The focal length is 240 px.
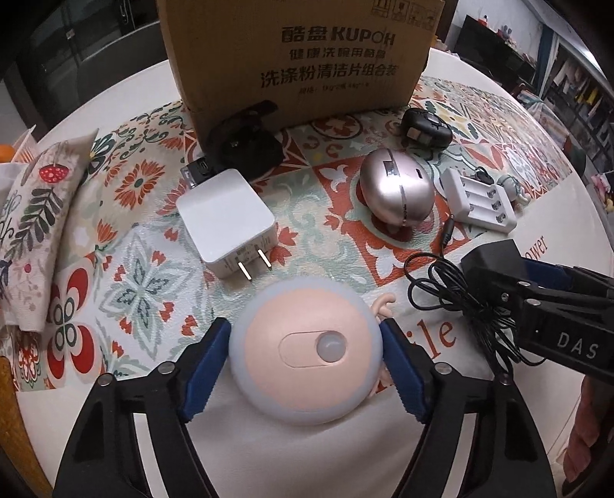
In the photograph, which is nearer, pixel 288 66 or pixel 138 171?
pixel 288 66

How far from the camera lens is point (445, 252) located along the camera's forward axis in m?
0.14

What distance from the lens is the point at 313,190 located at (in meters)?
0.15

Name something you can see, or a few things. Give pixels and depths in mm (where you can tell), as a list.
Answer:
- white plug charger (226, 222): 117 mm
- fabric tissue cover (35, 215)
- round pink night light (307, 349): 86 mm
- cardboard box (292, 54)
- black clip (246, 142): 134 mm

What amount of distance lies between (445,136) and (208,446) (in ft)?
0.95

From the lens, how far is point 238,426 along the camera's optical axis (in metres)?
0.10

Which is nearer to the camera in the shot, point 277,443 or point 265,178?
point 277,443

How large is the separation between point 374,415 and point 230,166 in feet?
0.55

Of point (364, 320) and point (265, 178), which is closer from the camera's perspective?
point (364, 320)

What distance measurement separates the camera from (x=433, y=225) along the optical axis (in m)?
0.15

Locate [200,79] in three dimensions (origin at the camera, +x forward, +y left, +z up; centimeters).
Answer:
(10.0, 6.3, 10.9)

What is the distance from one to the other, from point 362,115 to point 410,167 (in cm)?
10.6

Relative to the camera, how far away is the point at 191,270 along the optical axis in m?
0.13

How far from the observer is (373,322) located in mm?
97

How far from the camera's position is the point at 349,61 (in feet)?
0.43

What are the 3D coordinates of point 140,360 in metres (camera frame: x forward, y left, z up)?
(0.105, 0.096, -0.059)

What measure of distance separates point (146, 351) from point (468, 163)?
31.2 cm

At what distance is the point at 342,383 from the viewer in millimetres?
83
